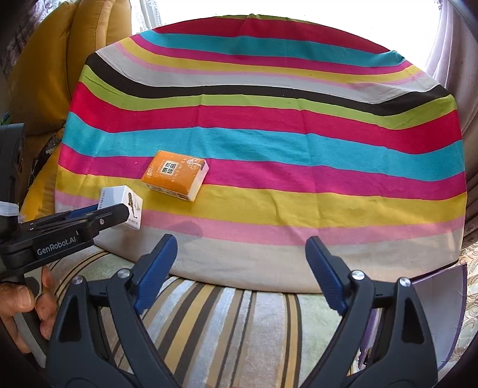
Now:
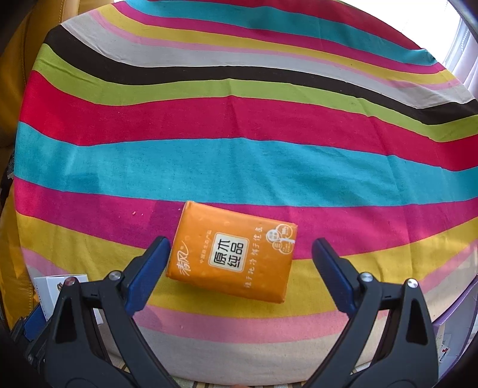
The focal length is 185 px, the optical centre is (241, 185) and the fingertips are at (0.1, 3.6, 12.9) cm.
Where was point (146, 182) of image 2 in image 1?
[144, 149]
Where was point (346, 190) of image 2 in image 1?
[253, 152]
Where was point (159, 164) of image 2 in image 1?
[153, 140]
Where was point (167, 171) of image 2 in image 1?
[156, 143]
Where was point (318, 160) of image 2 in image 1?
[239, 136]
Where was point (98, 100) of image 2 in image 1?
[121, 106]
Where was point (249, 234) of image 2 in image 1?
[180, 161]
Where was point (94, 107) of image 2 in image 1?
[119, 110]
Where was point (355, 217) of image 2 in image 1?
[257, 167]
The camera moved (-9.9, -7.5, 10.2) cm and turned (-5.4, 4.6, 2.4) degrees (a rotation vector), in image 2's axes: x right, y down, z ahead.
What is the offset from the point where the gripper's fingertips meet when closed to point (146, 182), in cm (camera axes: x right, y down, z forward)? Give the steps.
In image 1: (144, 149)
Lens distortion: too large to triangulate
Depth by eye ≈ 14.8 cm
Right of the camera ≈ -8.5 cm
Down from the camera ≈ -0.3 cm
Offset = (right, down, depth) - fingertips = (-8.5, -0.3, 14.8) - (0.1, 3.6, 12.9) = (-8.6, -3.9, 1.9) cm
If I closed now, would that point be between the fingertips? no
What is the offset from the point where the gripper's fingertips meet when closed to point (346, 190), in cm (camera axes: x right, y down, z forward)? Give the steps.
In image 1: (253, 152)
Lens distortion: too large to triangulate
Depth by eye ≈ 14.6 cm
Right of the camera ≈ 9.4 cm
Down from the camera ≈ 0.5 cm
Offset = (right, down, depth) - fingertips = (9.4, 0.5, 14.6) - (0.1, 3.6, 12.9) = (9.3, -3.1, 1.7) cm
If I closed now, would that point be between the fingertips? no
